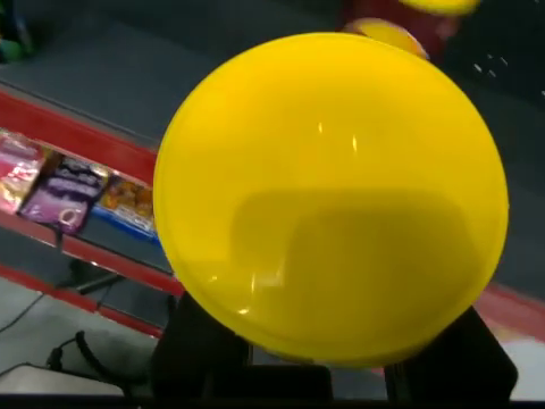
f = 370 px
How far away from the viewer does the surface at (80, 174) sit? A rough figure will do.
=> 31 inches.
If you stretched a string from the surface at (5, 203) straight to the surface at (124, 344), how long would it be? A rough figure will do.
=> 22 inches.
please estimate depth for the surface at (462, 52)
A rough figure will do.
=> 20 inches.
What depth would a depth sensor at the camera report for the surface at (109, 163)? A rough figure will do.
=> 15 inches.
Out of the surface at (76, 96) and the surface at (124, 344), which is closer in?
=> The surface at (76, 96).
